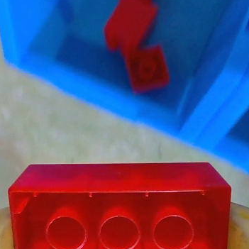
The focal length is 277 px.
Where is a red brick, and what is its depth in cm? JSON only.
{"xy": [119, 224], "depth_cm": 8.1}
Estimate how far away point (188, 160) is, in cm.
24.5
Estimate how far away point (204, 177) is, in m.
0.08
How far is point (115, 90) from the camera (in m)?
0.20
